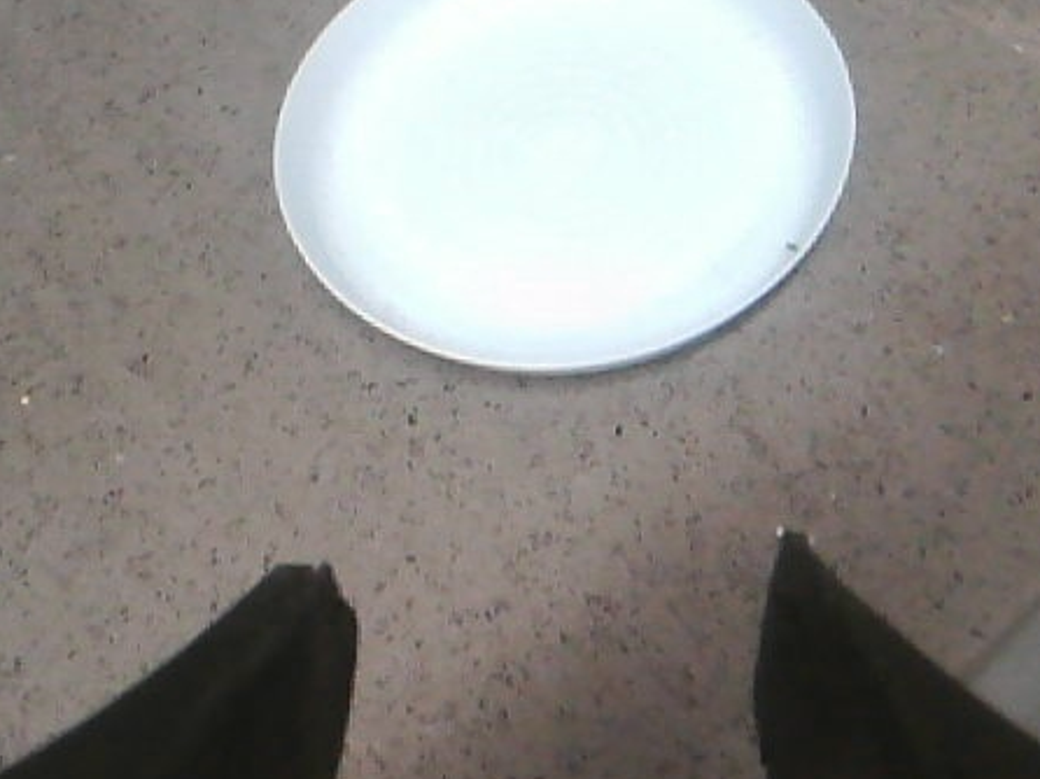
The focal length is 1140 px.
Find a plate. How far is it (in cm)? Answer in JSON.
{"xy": [565, 141], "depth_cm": 37.6}
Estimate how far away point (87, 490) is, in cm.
33.9
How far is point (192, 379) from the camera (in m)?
0.353
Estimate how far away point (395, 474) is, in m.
0.330
